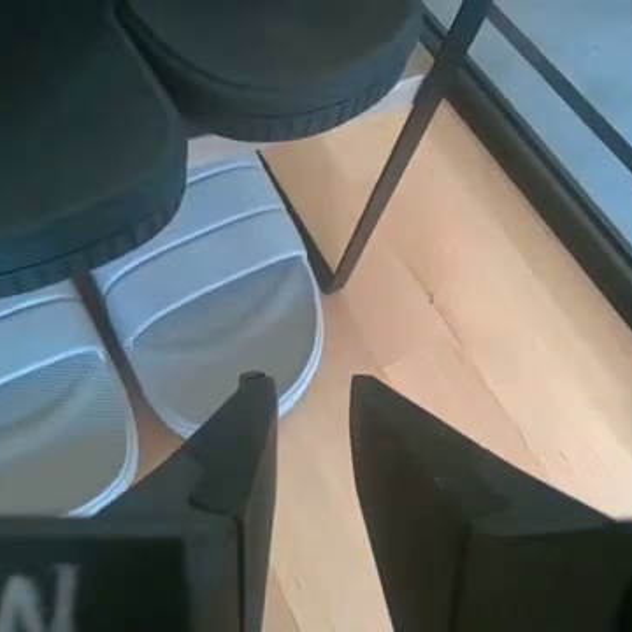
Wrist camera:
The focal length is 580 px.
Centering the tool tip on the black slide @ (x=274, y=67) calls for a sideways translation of 8 mm to the left.
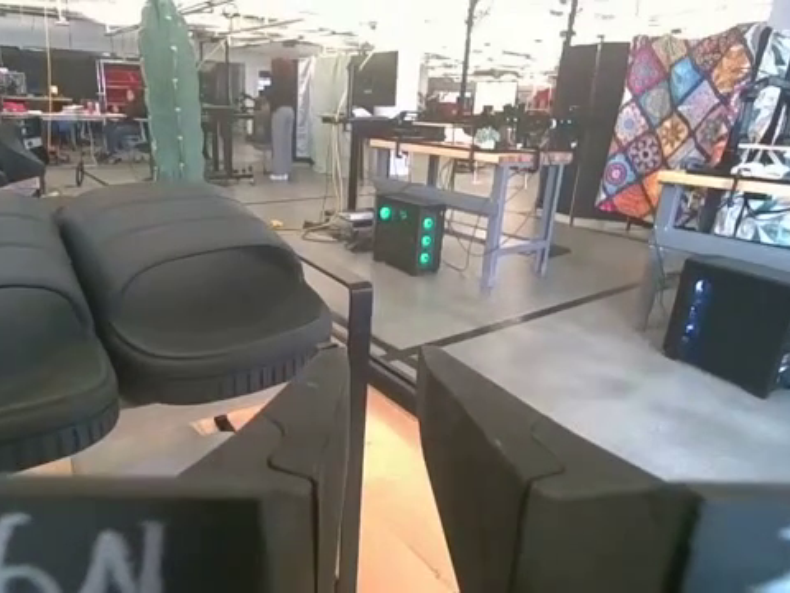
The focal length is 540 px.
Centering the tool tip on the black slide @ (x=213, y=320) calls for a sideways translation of 53 mm to the left.
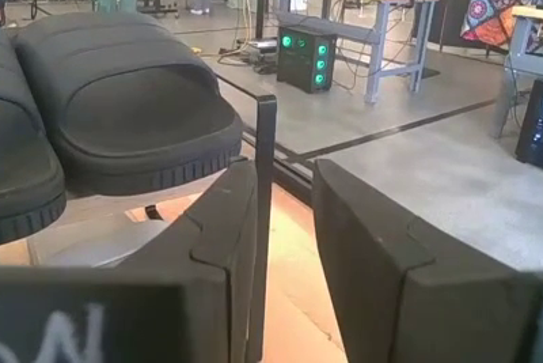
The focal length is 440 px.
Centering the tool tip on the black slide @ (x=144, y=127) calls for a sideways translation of 53 mm to the left.
